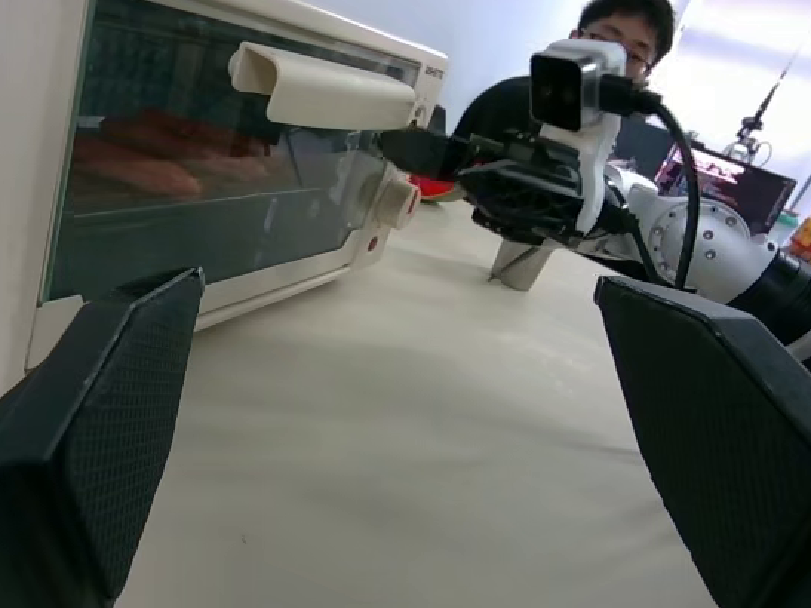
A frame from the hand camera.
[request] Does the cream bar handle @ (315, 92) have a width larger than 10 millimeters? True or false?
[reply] true
